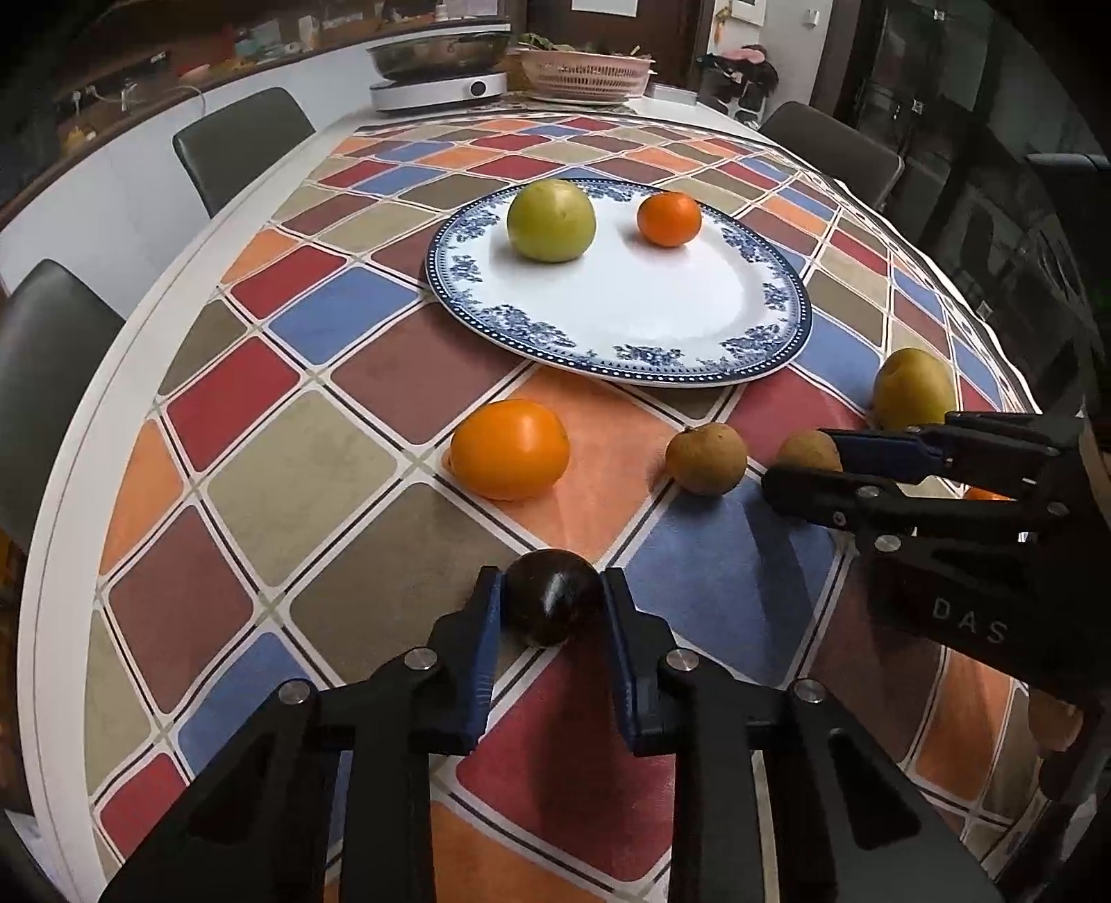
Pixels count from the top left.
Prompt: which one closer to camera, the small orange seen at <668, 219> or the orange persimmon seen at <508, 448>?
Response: the orange persimmon

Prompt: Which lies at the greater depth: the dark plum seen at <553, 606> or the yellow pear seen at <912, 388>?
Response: the yellow pear

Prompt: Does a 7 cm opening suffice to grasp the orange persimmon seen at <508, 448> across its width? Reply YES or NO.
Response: YES

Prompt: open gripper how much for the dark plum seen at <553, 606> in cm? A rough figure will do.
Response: 3 cm

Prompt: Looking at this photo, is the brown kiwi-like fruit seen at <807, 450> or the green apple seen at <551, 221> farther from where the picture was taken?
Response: the green apple

